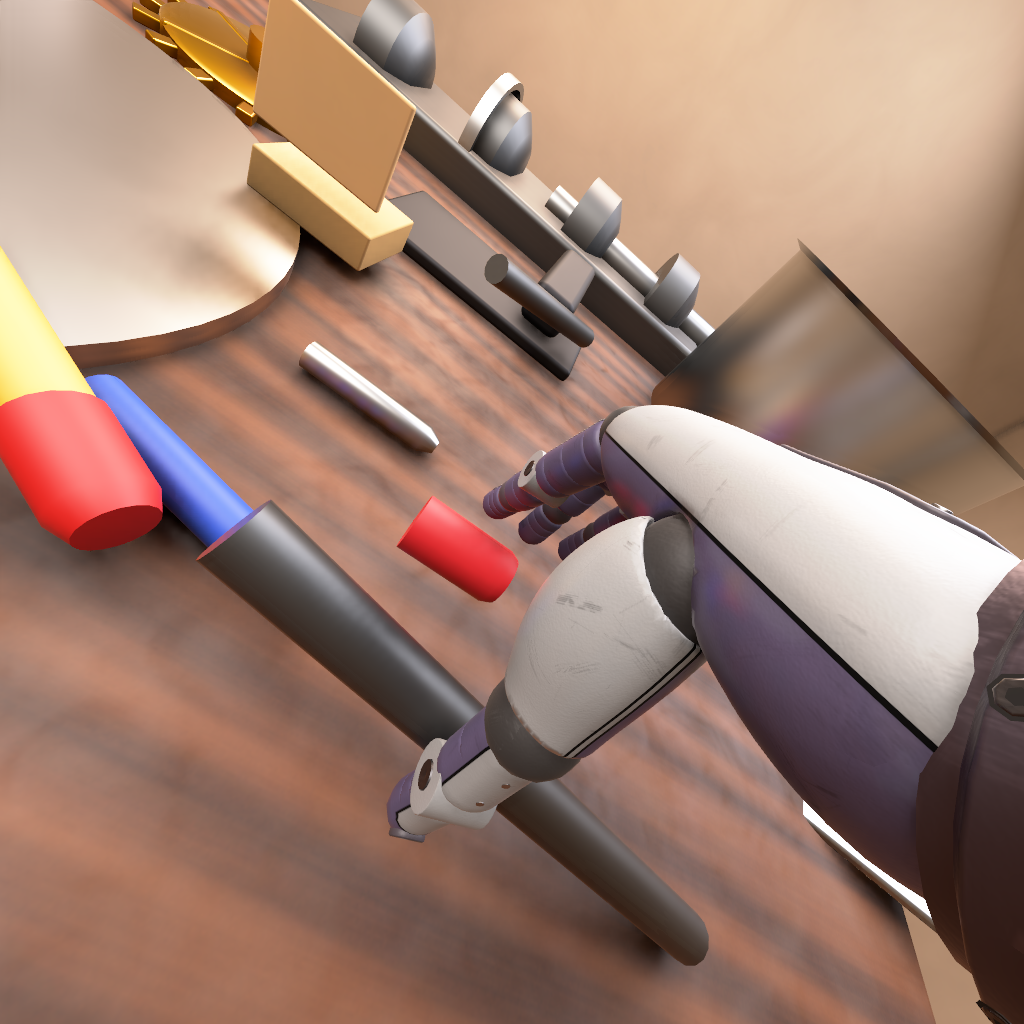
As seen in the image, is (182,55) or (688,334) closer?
(182,55)

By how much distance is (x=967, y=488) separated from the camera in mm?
420

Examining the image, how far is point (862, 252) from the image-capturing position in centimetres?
174.9

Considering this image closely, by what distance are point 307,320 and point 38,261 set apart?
5.32 inches

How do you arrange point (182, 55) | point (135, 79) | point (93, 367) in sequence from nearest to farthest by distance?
1. point (93, 367)
2. point (135, 79)
3. point (182, 55)

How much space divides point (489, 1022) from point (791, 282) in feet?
1.964

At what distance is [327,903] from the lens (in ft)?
0.539

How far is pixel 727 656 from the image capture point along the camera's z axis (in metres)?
0.064

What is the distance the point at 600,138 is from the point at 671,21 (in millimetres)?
361

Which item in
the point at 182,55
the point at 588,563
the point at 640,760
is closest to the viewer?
the point at 588,563

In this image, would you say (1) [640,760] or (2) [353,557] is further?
(1) [640,760]

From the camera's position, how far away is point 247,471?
9.32 inches

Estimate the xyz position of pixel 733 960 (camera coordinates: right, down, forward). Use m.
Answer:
(0.118, 0.239, 0.241)

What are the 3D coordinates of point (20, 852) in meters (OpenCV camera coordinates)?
(-0.145, 0.101, 0.133)

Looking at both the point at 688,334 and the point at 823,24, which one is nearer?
the point at 688,334

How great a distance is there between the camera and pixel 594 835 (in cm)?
17.2

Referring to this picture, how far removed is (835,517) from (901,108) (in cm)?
232.1

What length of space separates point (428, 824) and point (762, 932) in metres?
0.266

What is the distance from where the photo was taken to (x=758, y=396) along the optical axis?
464 millimetres

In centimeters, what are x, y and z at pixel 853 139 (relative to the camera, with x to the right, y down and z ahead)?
(118.6, -129.4, 156.6)

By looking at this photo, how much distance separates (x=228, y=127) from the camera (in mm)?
373

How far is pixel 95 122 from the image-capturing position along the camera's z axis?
28.7 cm
